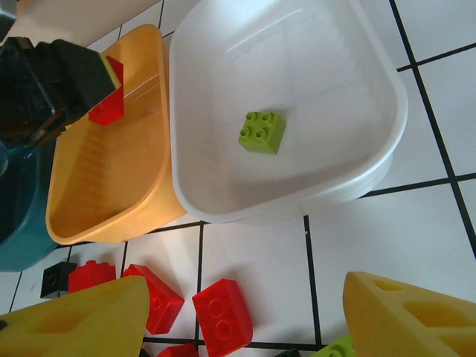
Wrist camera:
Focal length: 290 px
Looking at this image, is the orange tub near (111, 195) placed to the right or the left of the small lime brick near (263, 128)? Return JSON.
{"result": "left"}
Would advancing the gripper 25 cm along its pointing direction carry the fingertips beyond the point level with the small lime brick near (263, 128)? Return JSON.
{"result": true}
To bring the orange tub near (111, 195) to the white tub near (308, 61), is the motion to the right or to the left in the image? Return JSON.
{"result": "right"}
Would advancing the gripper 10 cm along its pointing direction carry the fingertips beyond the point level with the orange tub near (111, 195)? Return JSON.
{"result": false}
